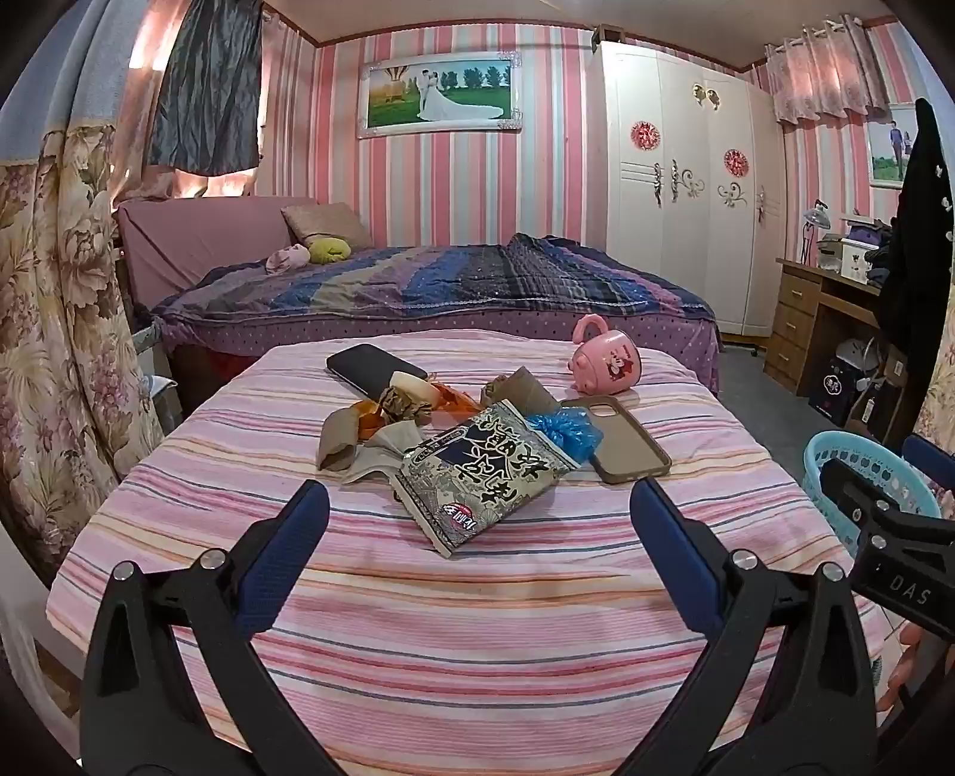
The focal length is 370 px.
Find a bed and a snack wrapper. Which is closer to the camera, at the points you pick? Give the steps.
Bed: pixel (418, 627), depth ≈ 17.9 cm
Snack wrapper: pixel (478, 472), depth ≈ 26.4 cm
Depths: 17.9 < 26.4
Closer: bed
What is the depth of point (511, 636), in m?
0.173
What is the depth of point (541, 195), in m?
2.642
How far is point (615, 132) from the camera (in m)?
1.879
